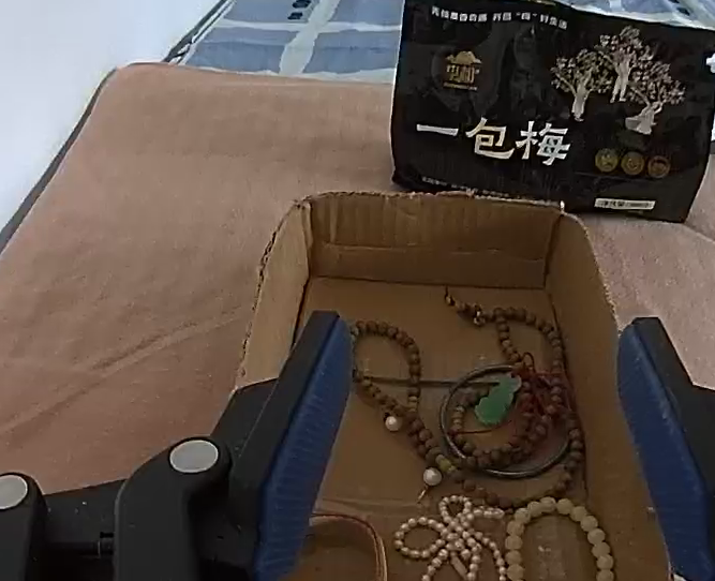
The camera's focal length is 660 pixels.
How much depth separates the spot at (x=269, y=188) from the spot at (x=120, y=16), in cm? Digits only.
10
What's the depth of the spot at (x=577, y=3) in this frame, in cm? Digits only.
88
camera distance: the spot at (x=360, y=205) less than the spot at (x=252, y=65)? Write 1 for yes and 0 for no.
1
